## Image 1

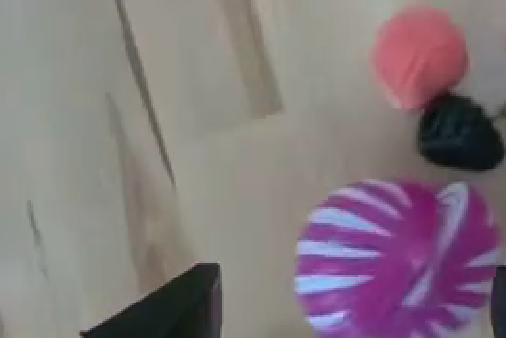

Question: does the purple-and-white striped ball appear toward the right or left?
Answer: right

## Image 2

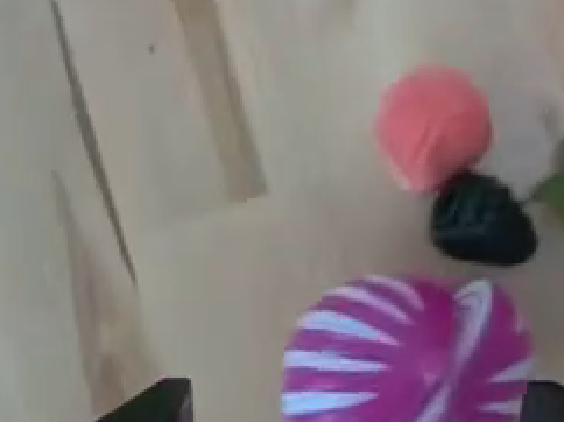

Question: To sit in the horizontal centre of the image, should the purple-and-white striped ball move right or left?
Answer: left

